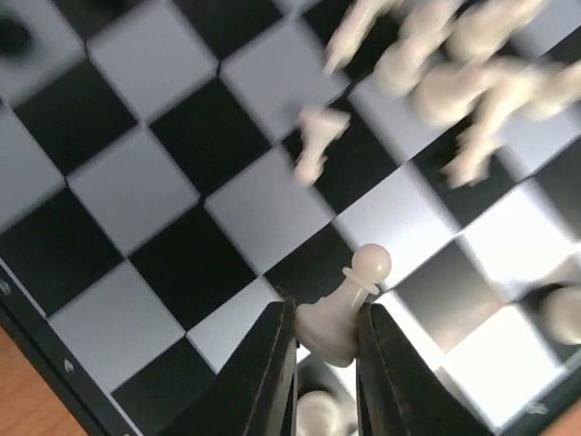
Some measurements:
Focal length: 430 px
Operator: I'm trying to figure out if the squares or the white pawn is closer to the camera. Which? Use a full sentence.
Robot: From the camera's viewpoint, the closer of the squares and the white pawn is the white pawn.
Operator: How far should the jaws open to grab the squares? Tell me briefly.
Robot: The squares have a width of 0.032 meters.
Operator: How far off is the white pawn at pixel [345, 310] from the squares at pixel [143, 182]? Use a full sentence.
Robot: Between the squares and the white pawn, the distance is 0.090 meters.
